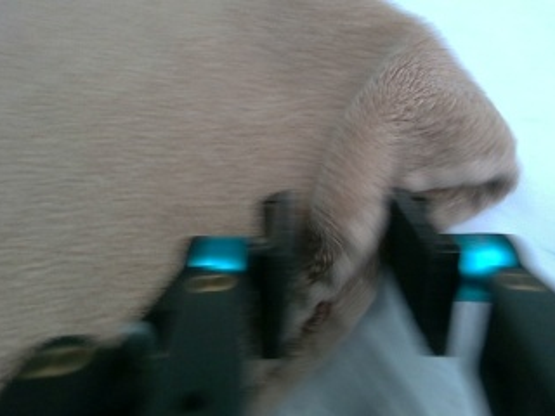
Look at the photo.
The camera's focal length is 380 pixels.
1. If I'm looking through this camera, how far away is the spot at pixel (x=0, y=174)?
5.1 inches
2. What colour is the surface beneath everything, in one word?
White
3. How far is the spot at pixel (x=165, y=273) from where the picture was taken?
3.8 inches
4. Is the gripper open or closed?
Partly open, around the fabric
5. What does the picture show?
A blurry close-up of a black gripper with teal parts at a fold in a soft, fuzzy brown cloth, with a pale surface beside it.
